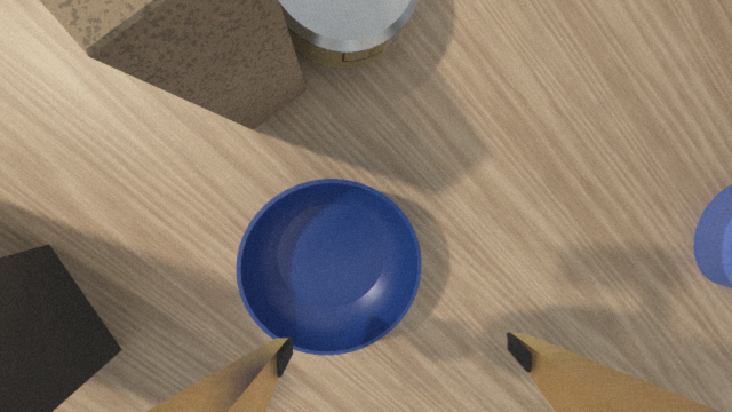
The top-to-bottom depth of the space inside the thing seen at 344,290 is 26 mm.
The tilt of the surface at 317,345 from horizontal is 82 deg.
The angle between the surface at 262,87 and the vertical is 0 deg.
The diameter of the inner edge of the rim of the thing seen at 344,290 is 101 mm.
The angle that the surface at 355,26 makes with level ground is 0 deg.
